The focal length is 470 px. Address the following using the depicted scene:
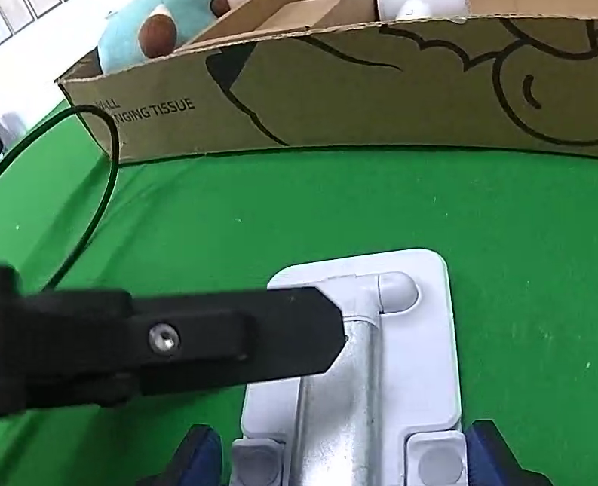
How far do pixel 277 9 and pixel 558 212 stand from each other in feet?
0.803

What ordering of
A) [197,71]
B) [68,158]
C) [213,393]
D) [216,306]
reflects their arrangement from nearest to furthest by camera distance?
[216,306], [213,393], [197,71], [68,158]

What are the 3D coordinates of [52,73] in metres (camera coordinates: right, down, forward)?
(-1.252, -0.894, 2.011)

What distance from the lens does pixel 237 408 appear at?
151 mm

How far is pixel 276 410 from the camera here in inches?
5.16

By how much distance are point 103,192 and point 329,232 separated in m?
0.177

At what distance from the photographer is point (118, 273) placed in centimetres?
22.6

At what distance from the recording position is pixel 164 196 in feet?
0.858

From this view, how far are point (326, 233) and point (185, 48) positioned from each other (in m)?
0.126

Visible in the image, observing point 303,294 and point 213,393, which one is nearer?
point 303,294

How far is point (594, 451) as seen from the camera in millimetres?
101

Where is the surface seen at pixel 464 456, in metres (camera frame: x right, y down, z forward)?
(0.041, 0.053, 0.102)

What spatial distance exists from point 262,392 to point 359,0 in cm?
22.8

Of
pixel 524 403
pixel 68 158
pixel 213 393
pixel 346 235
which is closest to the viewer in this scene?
pixel 524 403

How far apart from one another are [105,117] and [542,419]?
0.276 metres

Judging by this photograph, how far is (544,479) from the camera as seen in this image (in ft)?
0.249

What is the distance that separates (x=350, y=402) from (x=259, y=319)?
37 millimetres

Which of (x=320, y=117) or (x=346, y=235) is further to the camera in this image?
(x=320, y=117)

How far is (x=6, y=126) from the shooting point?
2518 mm

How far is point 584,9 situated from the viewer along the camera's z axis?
0.974 ft

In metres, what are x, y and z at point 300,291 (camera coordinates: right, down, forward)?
(0.000, 0.011, 0.107)

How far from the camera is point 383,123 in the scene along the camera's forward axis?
0.704 feet
